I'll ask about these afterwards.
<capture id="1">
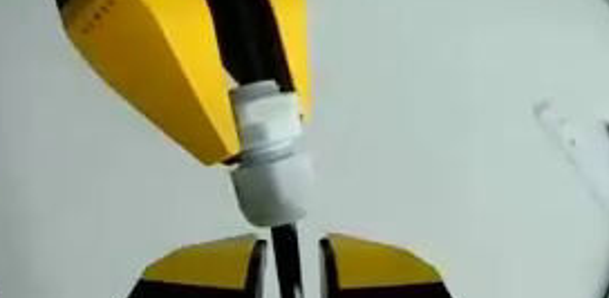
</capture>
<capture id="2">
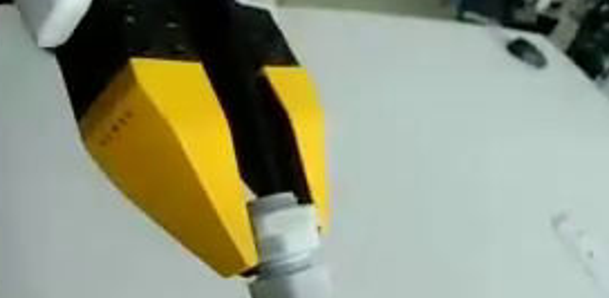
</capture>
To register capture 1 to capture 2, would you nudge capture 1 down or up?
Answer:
down
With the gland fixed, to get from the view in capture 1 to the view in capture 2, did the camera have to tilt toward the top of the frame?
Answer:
yes
